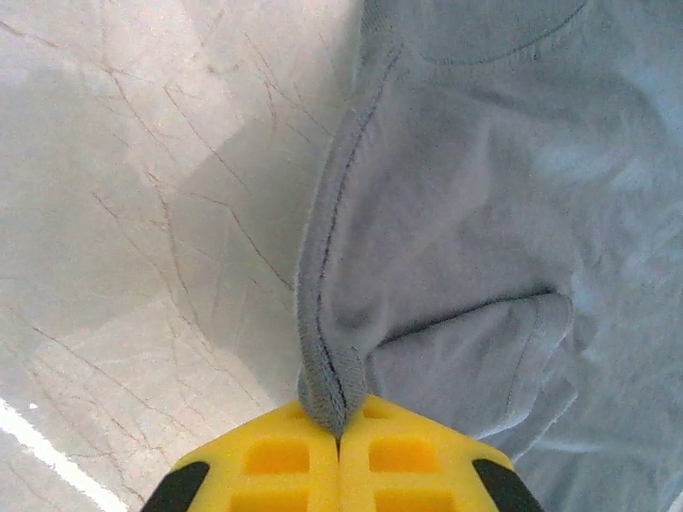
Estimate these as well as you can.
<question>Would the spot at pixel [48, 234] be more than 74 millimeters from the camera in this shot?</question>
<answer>Yep</answer>
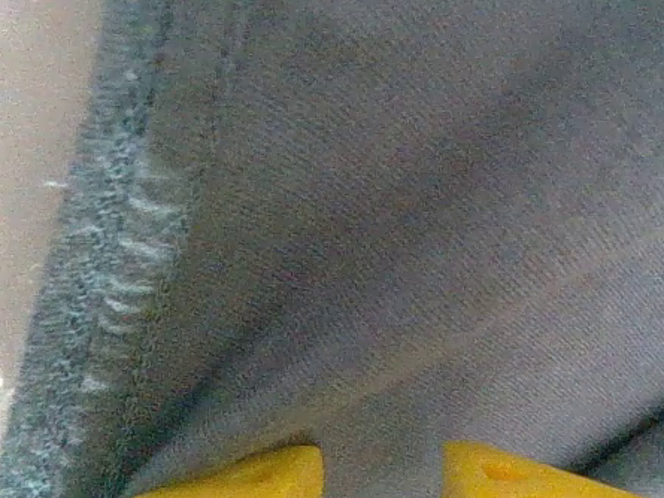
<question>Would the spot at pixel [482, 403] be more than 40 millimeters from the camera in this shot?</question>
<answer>Yep</answer>
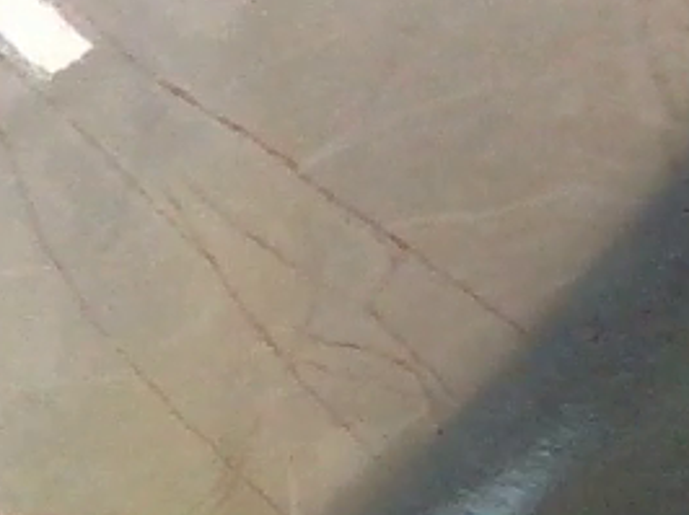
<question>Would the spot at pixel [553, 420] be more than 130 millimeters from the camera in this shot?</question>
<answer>Nope</answer>
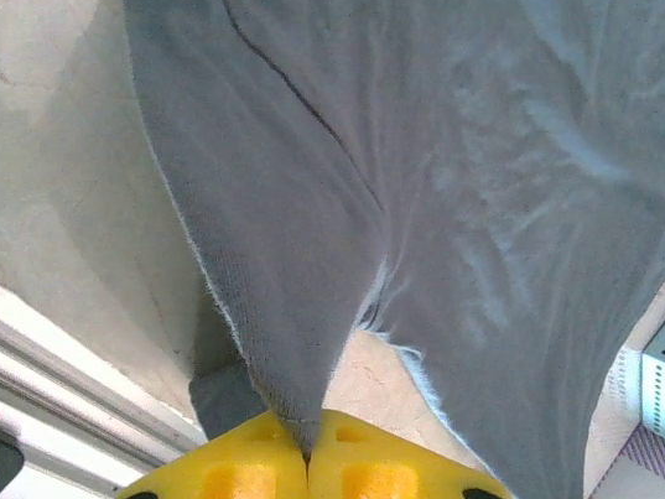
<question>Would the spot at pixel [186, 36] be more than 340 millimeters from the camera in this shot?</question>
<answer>Nope</answer>
